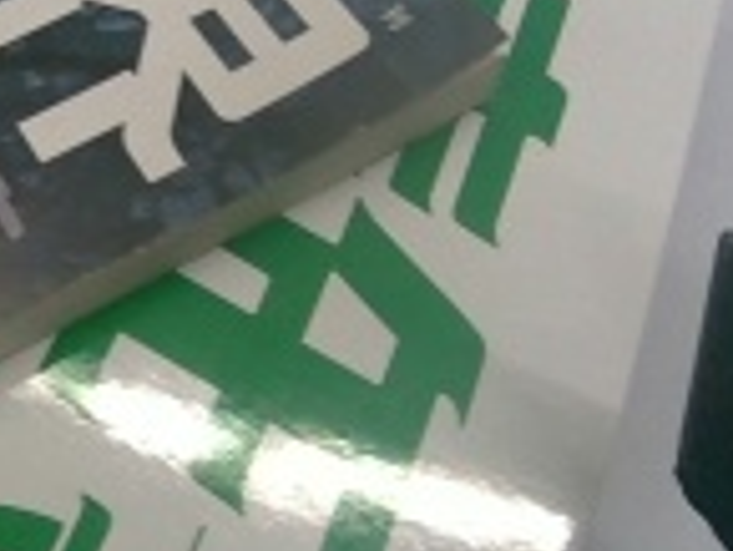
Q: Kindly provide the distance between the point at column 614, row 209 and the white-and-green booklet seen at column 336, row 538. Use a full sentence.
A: Measured in 3D, the distance from the point at column 614, row 209 to the white-and-green booklet seen at column 336, row 538 is 5.0 cm.
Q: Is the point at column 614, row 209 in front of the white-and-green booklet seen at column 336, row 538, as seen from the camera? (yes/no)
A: No.
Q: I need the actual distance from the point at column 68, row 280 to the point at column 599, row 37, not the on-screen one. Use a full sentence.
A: Measured in 3D, the distance from the point at column 68, row 280 to the point at column 599, row 37 is 7.4 cm.
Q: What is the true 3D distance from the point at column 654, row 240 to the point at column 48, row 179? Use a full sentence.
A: The direct distance between the point at column 654, row 240 and the point at column 48, row 179 works out to 6.8 cm.
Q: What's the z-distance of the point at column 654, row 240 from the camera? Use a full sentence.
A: The scene depth at the point at column 654, row 240 is 13.3 cm.
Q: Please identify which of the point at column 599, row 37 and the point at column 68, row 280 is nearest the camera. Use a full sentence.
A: Between the point at column 599, row 37 and the point at column 68, row 280, the one closer to the camera is the point at column 68, row 280.
